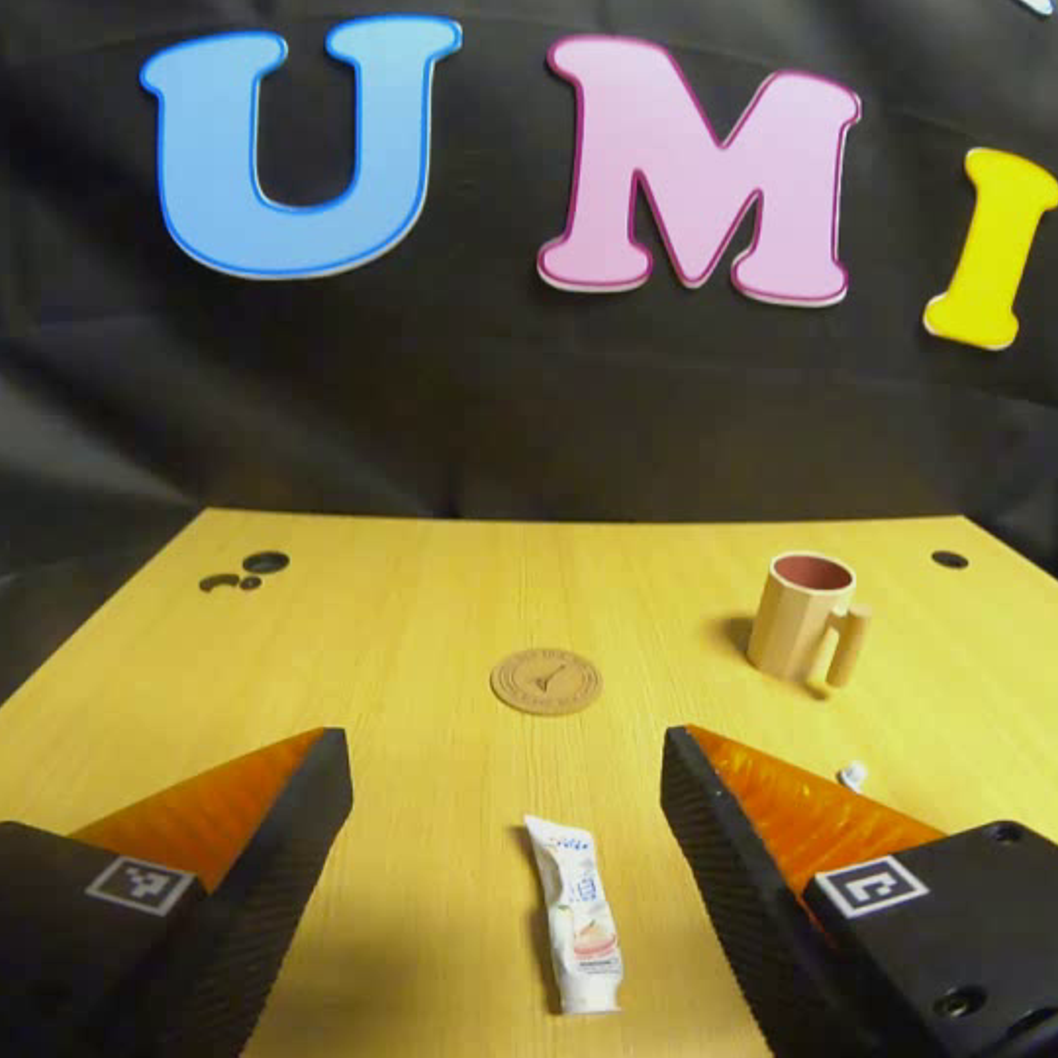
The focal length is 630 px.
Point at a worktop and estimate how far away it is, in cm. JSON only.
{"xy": [433, 602], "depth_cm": 58.1}
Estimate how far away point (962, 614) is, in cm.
54.4
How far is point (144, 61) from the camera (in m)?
0.459
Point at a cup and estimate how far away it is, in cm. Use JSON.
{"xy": [804, 620], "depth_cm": 45.6}
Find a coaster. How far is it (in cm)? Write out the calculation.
Location: (545, 680)
Edge pixels: (488, 681), (602, 681)
Size in pixels = 602 - 488 = 114 px
True size ≈ 9.1 cm
Distance from the camera = focal length × true size / size in pixels = 630 × 9.1 / 114 = 50.3 cm
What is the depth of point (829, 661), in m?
0.480
